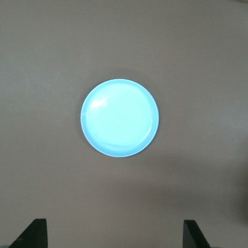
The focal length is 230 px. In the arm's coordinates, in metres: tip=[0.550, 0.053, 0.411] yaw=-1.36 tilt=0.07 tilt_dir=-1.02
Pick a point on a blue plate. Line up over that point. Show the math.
Blue plate: pixel (120, 117)
Where the gripper would land: (114, 159)
Error right in the image ≈ 0.015 m
Error up in the image ≈ 0.104 m
Image right, in the arm's axes = (cos(yaw), sin(yaw)) = (cos(-1.36), sin(-1.36)) = (0.209, -0.978)
Image up, in the arm's axes = (-sin(yaw), cos(yaw)) = (0.978, 0.209)
Move = error right × image right + error up × image up = 0.015 × (0.209, -0.978) + 0.104 × (0.978, 0.209) = (0.105, 0.007) m
Target = tip + move = (0.550, 0.053) + (0.105, 0.007) = (0.655, 0.060) m
Length of the move = √(0.105² + 0.007²) = 0.105 m
Already lined up (within 0.02 m)? 0.105 ≥ 0.02, so no
